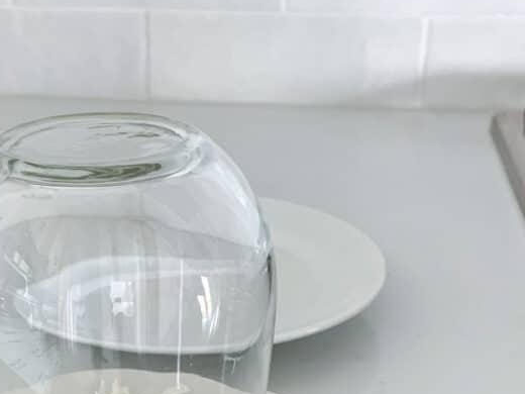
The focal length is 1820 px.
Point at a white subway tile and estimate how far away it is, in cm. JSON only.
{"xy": [284, 59], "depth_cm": 120.6}
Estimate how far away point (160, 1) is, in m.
1.20
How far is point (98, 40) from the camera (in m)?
1.22
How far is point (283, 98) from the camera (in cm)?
122.6
